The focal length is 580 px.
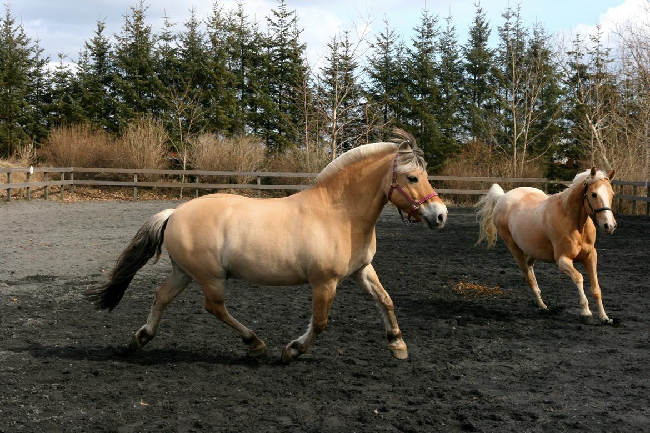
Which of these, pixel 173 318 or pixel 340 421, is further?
pixel 173 318

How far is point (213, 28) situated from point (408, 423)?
28.9m

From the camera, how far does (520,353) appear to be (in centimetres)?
493

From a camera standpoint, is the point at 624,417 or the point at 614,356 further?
the point at 614,356

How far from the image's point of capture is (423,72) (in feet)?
94.1

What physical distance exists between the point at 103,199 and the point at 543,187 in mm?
16619

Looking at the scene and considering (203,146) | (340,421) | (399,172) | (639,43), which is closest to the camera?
(340,421)

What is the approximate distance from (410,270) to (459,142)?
837 inches

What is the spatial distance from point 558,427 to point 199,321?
357cm

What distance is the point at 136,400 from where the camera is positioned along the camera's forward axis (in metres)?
3.77

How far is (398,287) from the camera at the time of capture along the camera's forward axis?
24.9 feet

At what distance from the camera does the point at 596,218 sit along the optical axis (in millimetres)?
5969

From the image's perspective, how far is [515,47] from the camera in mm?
30297

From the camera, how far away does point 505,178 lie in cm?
2112

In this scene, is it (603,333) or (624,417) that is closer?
(624,417)

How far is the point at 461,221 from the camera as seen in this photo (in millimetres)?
16109

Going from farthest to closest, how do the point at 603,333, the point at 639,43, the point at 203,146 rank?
the point at 203,146 → the point at 639,43 → the point at 603,333

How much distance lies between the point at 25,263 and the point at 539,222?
730 centimetres

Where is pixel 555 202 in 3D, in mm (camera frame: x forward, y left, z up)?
(6484, -2600, 160)

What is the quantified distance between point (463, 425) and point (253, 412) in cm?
128

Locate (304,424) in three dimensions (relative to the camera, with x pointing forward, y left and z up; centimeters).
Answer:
(341, 12, -124)

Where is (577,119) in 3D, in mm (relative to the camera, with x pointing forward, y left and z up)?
(27203, -11932, 4581)

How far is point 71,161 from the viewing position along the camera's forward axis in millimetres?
22859
